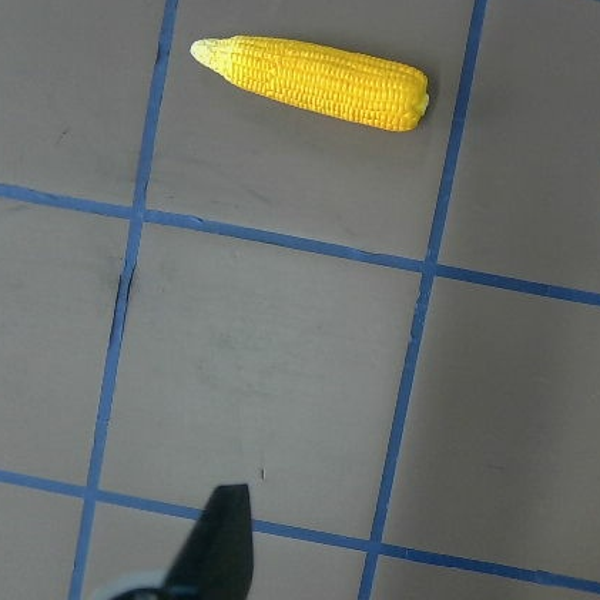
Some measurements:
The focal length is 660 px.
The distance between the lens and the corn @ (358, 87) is 48.1 centimetres.
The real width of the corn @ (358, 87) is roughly 4.8 centimetres.
